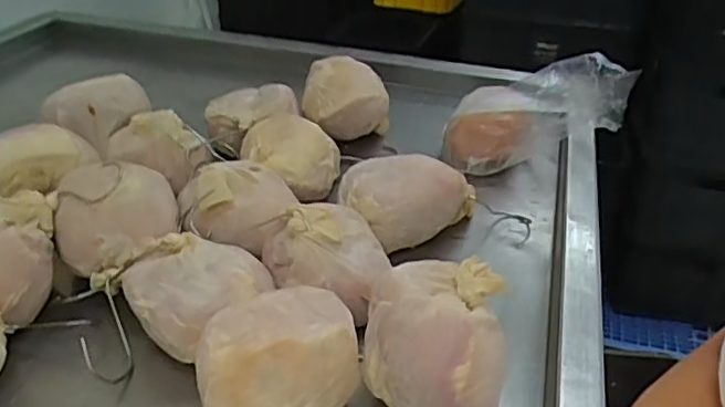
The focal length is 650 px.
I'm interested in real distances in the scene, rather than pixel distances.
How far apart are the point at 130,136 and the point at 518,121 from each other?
1.706ft

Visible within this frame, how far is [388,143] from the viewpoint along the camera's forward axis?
1000 millimetres

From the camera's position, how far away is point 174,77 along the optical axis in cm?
136.3

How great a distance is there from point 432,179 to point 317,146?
170 mm

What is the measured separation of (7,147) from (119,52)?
2.261 ft

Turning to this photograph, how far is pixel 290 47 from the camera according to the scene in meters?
1.216

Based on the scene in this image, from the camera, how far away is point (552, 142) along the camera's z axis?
0.921 meters

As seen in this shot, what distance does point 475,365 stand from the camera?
49.2 cm

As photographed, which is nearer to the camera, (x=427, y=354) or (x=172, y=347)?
(x=427, y=354)

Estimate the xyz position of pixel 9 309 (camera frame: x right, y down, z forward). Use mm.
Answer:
(-328, 98, 605)

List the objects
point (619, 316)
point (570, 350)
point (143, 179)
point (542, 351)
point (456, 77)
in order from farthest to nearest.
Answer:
point (619, 316) → point (456, 77) → point (143, 179) → point (542, 351) → point (570, 350)

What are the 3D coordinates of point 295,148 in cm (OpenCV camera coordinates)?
(-8.2, -6.7, 79.5)

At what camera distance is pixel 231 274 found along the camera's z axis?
0.593 m

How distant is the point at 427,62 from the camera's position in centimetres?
119.3

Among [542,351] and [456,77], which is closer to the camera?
[542,351]

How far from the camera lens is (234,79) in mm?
1299

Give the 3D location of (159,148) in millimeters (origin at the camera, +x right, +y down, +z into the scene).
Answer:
(-246, -66, 791)

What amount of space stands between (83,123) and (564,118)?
649 millimetres

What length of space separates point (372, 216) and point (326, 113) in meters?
0.293

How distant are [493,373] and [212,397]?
0.703 feet

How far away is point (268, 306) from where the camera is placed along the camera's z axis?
0.514 meters

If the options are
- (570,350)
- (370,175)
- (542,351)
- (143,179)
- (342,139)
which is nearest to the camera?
(570,350)
